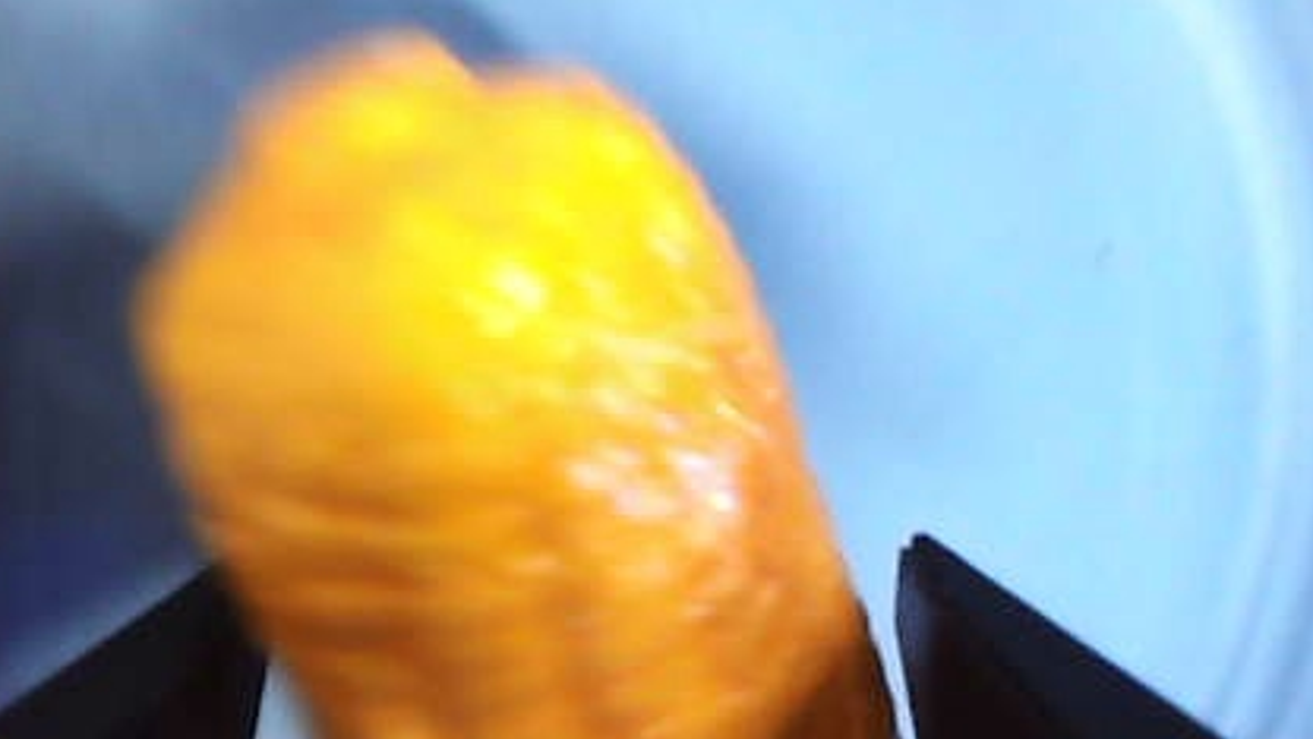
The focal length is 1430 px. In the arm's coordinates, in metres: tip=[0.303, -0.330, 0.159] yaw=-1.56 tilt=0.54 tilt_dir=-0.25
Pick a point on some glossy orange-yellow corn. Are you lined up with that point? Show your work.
Glossy orange-yellow corn: pixel (500, 491)
Where the gripper would land: (600, 583)
Error right in the picture ≈ -0.011 m
Error up in the picture ≈ 0.008 m
Picture right, in the arm's axes = (cos(yaw), sin(yaw)) = (cos(-1.56), sin(-1.56)) = (0.011, -1.000)
Picture up, in the arm's axes = (-sin(yaw), cos(yaw)) = (1.000, 0.011)
Move = error right × picture right + error up × picture up = -0.011 × (0.011, -1.000) + 0.008 × (1.000, 0.011) = (0.008, 0.011) m
Target = tip + move = (0.303, -0.330) + (0.008, 0.011) = (0.311, -0.319) m
Distance to move = √(0.008² + 0.011²) = 0.014 m
Lined up (within 0.02 m)? 0.014 < 0.02, so yes
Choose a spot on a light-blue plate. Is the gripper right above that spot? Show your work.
Light-blue plate: pixel (1134, 175)
Where the gripper would land: (600, 583)
Error right in the picture ≈ 0.084 m
Error up in the picture ≈ 0.050 m
Picture right, in the arm's axes = (cos(yaw), sin(yaw)) = (cos(-1.56), sin(-1.56)) = (0.011, -1.000)
Picture up, in the arm's axes = (-sin(yaw), cos(yaw)) = (1.000, 0.011)
Move = error right × picture right + error up × picture up = 0.084 × (0.011, -1.000) + 0.050 × (1.000, 0.011) = (0.051, -0.083) m
Target = tip + move = (0.303, -0.330) + (0.051, -0.083) = (0.354, -0.413) m
Distance to move = √(0.051² + (-0.083)²) = 0.097 m
Lined up (within 0.02 m)? 0.097 ≥ 0.02, so no
